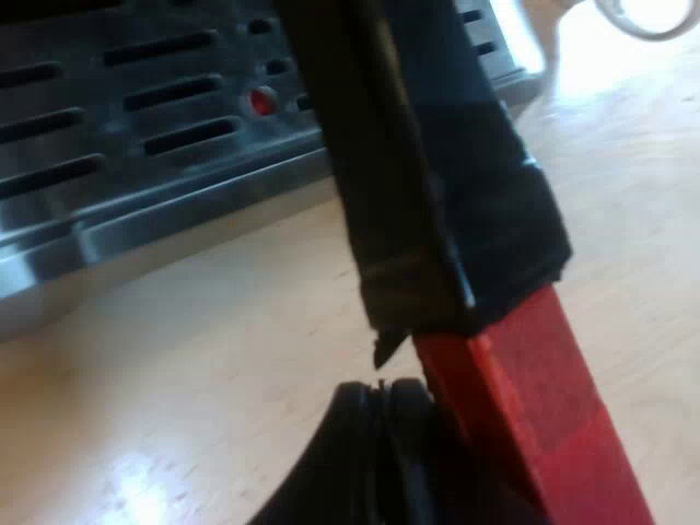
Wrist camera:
Question: Pixel column 205, row 107 — depth?
Answer: around 23.6 cm

Question: Along the viewing direction, how far away is the slotted metal drip tray located at column 131, row 131?
Answer: around 22.0 cm

Question: What depth does the camera see pixel column 400, row 385 at?
Answer: around 11.1 cm

Question: What depth does the camera see the pale wooden tabletop located at column 197, row 373 at?
Answer: around 27.3 cm

